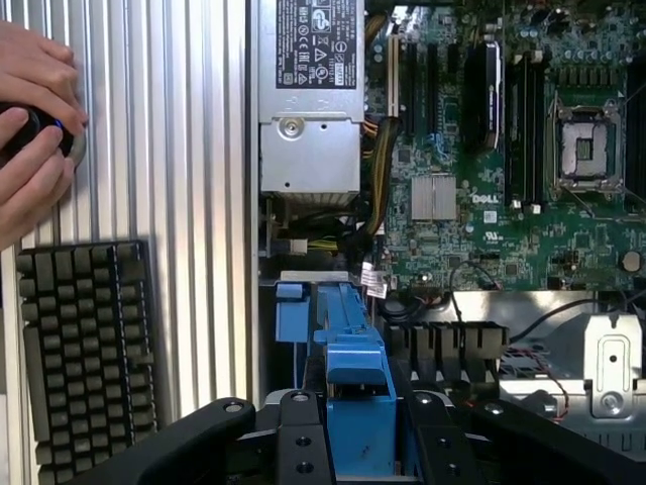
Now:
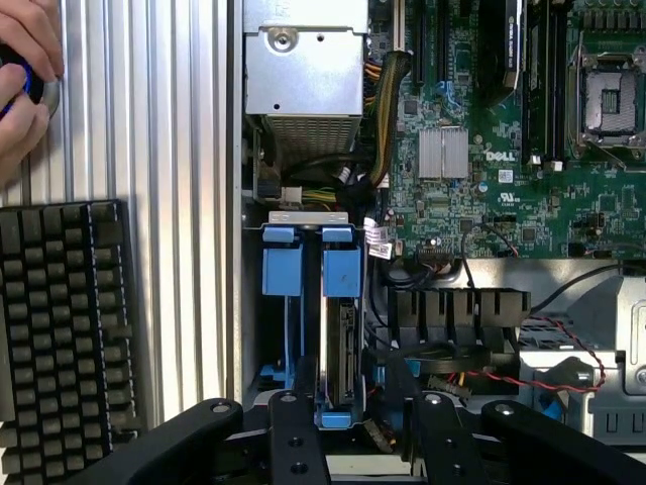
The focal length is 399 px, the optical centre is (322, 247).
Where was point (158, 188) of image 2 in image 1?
[176, 228]
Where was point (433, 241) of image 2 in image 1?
[425, 277]
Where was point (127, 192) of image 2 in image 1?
[147, 232]
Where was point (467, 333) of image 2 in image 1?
[453, 365]
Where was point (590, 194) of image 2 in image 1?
[567, 232]
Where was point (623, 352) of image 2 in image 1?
[590, 380]
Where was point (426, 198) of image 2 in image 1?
[418, 237]
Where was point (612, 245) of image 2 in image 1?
[586, 278]
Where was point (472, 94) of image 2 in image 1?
[460, 144]
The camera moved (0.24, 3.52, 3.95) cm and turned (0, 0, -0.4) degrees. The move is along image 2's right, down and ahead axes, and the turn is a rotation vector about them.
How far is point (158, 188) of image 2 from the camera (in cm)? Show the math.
In image 1: (176, 228)
Lens distortion: small
Corrected for the turn = (176, 228) rotated by (0, 0, 0.4) degrees = (176, 227)
Shift in y = 227 - 188 = 39 px
Pixels from centre = 227 - 247 = -20 px
Depth = (focal length * move down - pixels from centre * move ahead) / shift = (399 * 3.52 - (-20) * 3.95) / 39 = (1404.48 - (-79)) / 39 = 1483.48 / 39 = 38.0 cm
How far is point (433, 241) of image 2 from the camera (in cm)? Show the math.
In image 1: (425, 277)
Lens distortion: small
Corrected for the turn = (425, 277) rotated by (0, 0, 0.4) degrees = (425, 278)
Shift in y = 278 - 241 = 37 px
Pixels from centre = 278 - 247 = 31 px
Depth = (focal length * move down - pixels from centre * move ahead) / shift = (399 * 3.52 - 31 * 3.95) / 37 = (1404.48 - 122.45) / 37 = 1282.03 / 37 = 34.6 cm
